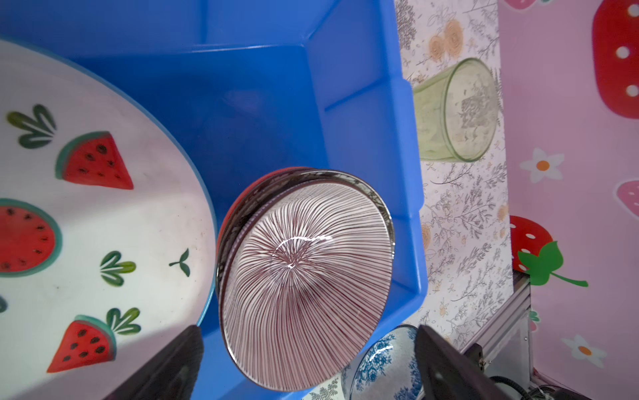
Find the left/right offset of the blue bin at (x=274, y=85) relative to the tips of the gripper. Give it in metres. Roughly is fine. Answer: left 0.03 m
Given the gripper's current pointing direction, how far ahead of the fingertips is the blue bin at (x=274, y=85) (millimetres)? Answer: 170 mm
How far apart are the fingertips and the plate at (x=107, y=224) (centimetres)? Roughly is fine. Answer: 14 cm
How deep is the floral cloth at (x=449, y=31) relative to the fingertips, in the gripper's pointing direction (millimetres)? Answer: 314 mm
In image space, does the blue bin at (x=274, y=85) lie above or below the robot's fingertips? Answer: above
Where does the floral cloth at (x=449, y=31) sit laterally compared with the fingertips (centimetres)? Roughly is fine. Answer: right 20 cm
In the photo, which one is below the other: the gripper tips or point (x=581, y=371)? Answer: point (x=581, y=371)
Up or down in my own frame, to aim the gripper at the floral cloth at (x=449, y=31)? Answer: up
